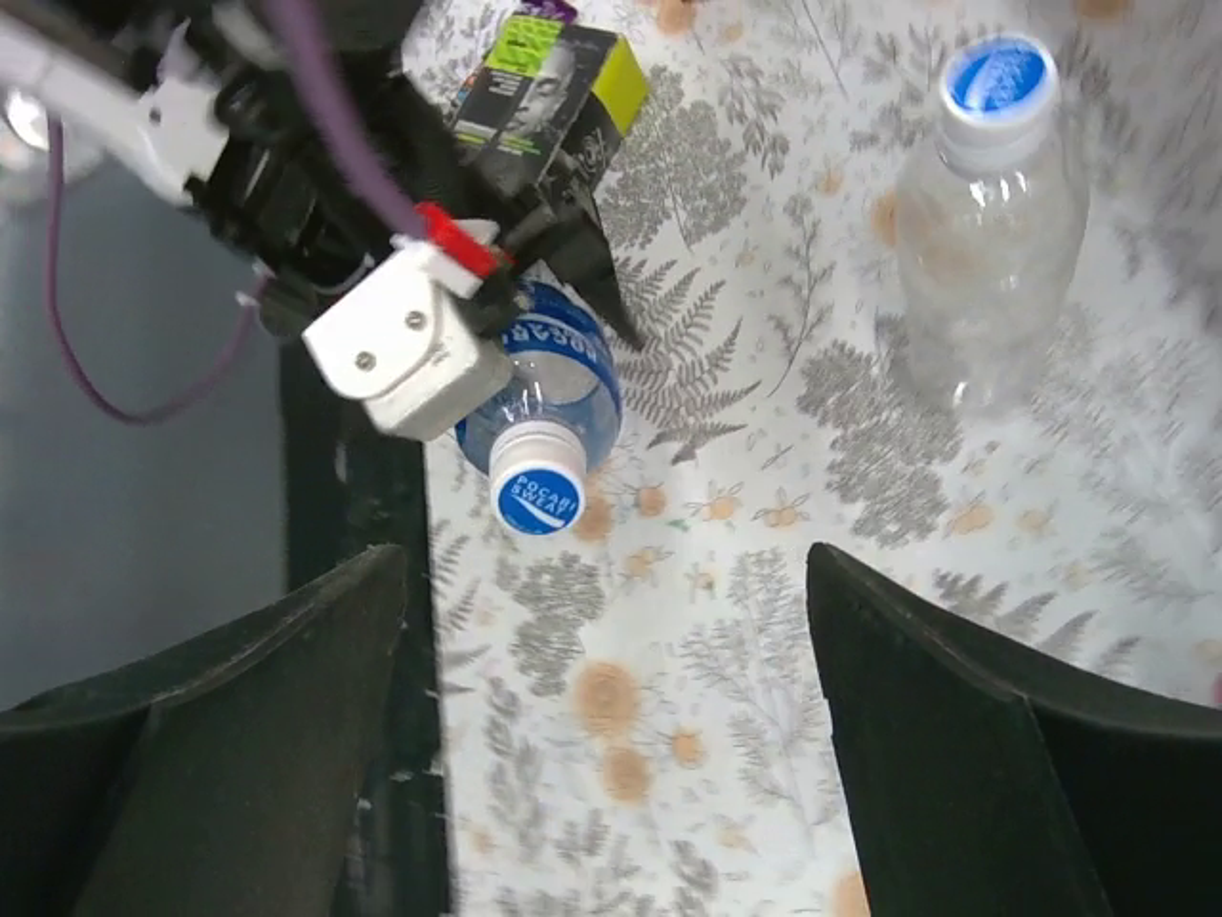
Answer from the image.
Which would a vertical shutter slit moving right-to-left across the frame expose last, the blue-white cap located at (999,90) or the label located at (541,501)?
the label
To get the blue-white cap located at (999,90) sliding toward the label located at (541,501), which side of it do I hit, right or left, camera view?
right
